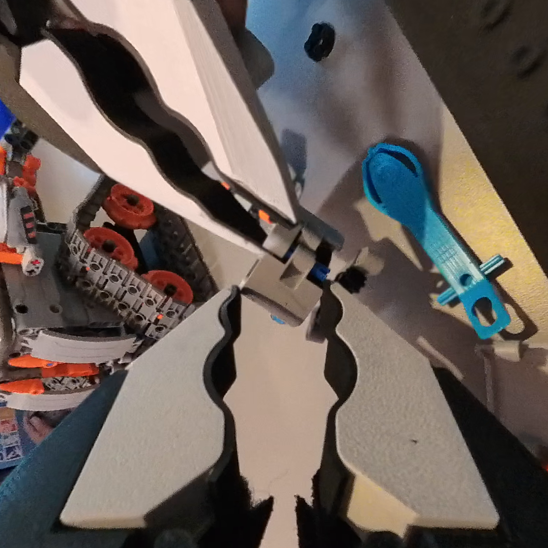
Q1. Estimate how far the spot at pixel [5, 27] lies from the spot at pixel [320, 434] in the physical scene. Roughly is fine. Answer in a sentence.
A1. The vector from the spot at pixel [320, 434] to the spot at pixel [5, 27] has a length of 0.21 meters.

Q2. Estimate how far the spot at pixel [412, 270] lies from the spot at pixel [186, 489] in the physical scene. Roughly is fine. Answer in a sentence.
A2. The vector from the spot at pixel [186, 489] to the spot at pixel [412, 270] has a length of 0.14 meters.

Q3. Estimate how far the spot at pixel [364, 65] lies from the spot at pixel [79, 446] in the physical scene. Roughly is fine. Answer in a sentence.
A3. The vector from the spot at pixel [79, 446] to the spot at pixel [364, 65] has a length of 0.20 meters.

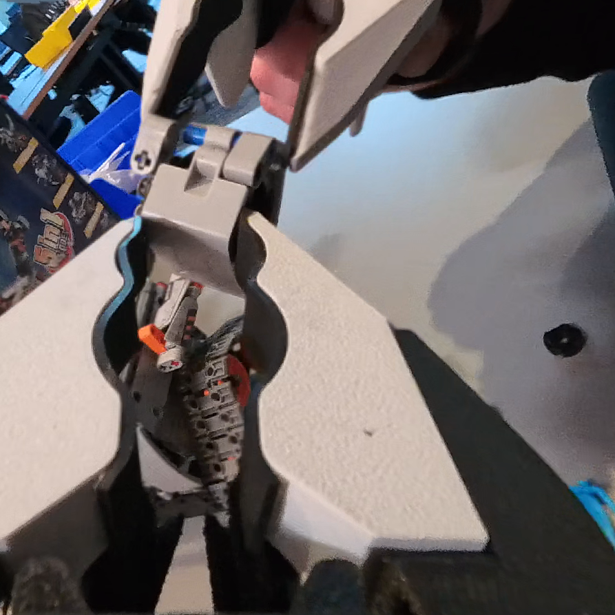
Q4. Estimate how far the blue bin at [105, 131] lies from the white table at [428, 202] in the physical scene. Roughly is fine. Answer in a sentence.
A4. The vector from the white table at [428, 202] to the blue bin at [105, 131] has a length of 0.50 meters.

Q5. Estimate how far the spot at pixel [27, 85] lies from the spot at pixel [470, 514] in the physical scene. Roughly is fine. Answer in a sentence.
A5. The vector from the spot at pixel [470, 514] to the spot at pixel [27, 85] has a length of 3.07 meters.

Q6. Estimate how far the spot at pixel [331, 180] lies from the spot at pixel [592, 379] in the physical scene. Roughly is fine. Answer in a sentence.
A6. The vector from the spot at pixel [592, 379] to the spot at pixel [331, 180] has a length of 0.27 meters.

